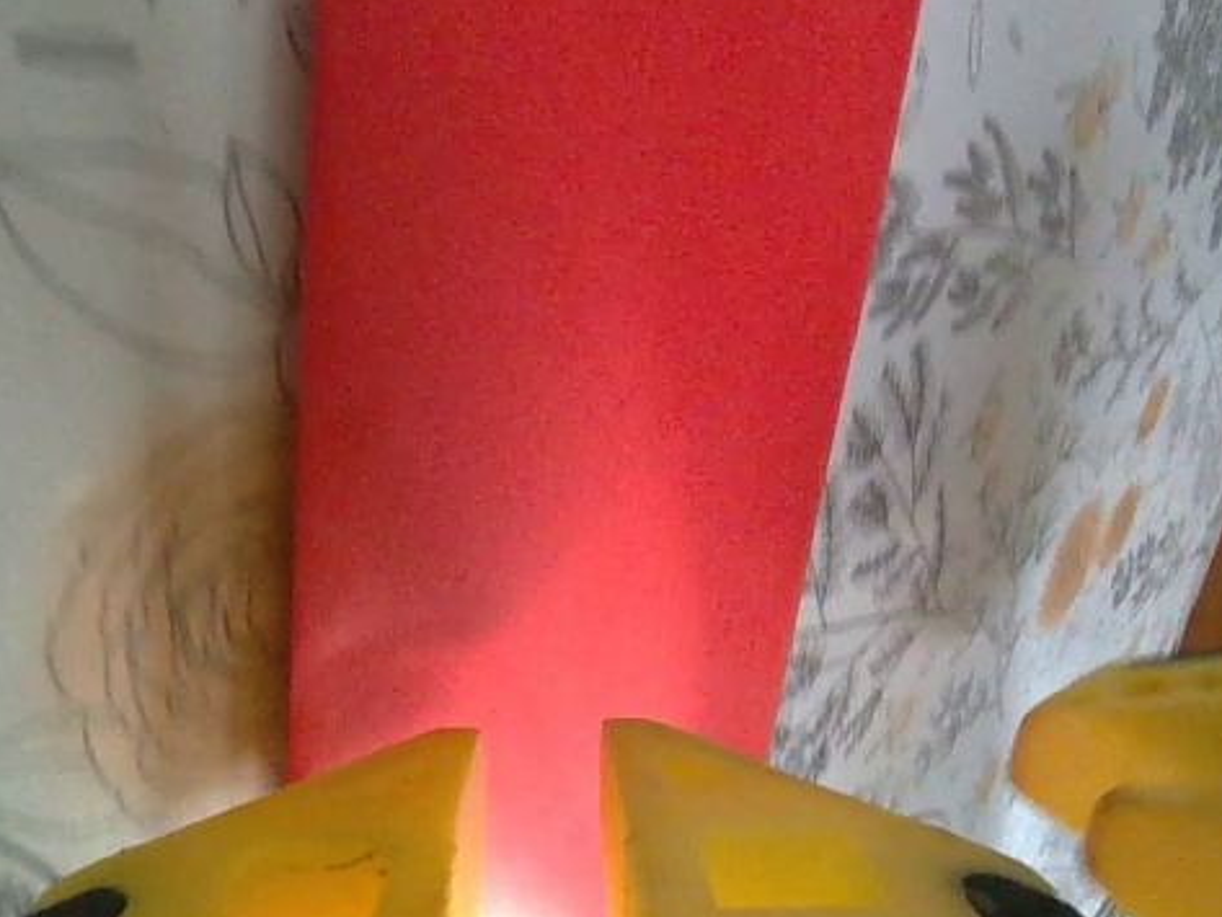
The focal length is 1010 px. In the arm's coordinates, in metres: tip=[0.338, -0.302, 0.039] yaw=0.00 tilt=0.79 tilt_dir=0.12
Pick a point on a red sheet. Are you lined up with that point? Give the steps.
Red sheet: pixel (616, 9)
Where the gripper would land if lowered vertically: (431, 695)
Error right in the image: about 0.024 m
Error up in the image: about 0.067 m
Image right, in the arm's axes = (cos(yaw), sin(yaw)) = (cos(0.00), sin(0.00)) = (1.000, 0.000)
Image up, in the arm's axes = (-sin(yaw), cos(yaw)) = (0.000, 1.000)
Move = error right * image right + error up * image up = 0.024 * (1.000, 0.000) + 0.067 * (0.000, 1.000) = (0.024, 0.067) m
Target = tip + move = (0.338, -0.302) + (0.024, 0.067) = (0.362, -0.235) m
Distance to move = sqrt(0.024^2 + 0.067^2) = 0.071 m
Lined up (within 0.02 m)? 0.071 >= 0.02, so no
